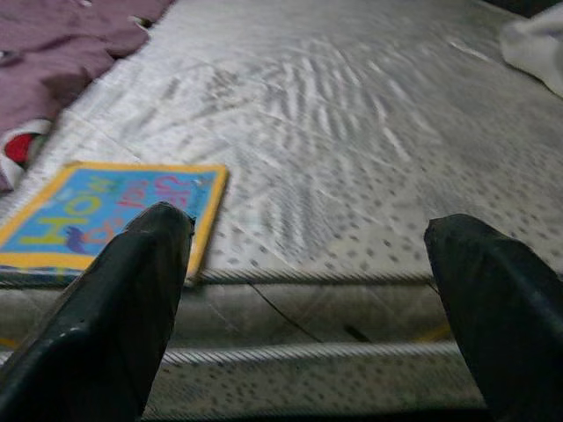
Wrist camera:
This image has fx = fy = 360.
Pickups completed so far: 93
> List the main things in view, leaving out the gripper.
A mattress, a book, purple cloth and white cloth
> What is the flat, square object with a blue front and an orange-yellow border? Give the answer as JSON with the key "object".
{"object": "book"}
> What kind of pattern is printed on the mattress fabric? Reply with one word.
Floral
> Point (18,188) further away than point (138,83)?
nope
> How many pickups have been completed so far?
93 pickups
> Tell me the distance between the book at pixel (106,215) and point (460,165). (in centimetres) Just the number.
40.5
> What depth would a depth sensor at the camera report for the book at pixel (106,215) in centimetres? Just the number.
33.7
> How far from the camera would you say point (332,26) is in centimetres? Just the number.
97.1
